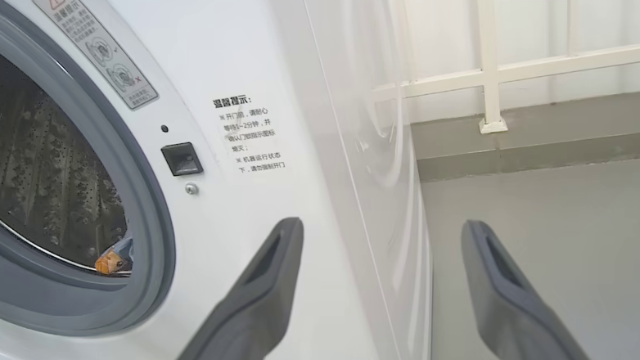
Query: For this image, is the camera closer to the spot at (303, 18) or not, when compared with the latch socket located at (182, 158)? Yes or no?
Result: Yes
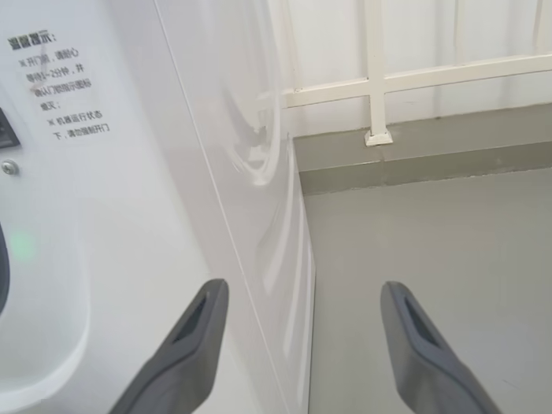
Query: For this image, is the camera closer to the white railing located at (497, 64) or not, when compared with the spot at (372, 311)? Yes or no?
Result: No
